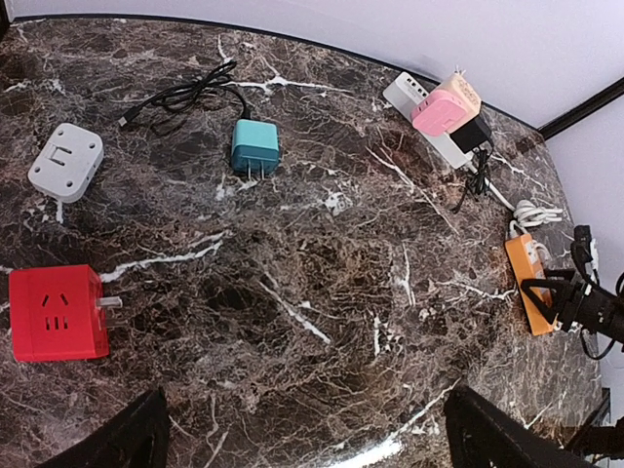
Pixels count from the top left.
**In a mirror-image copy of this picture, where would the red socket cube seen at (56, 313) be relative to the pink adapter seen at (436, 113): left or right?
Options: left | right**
right

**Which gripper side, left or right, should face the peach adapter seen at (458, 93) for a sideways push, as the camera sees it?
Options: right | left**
right

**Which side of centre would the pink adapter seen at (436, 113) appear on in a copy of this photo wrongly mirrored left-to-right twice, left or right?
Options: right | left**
right

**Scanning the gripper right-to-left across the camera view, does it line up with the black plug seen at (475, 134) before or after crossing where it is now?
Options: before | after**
before

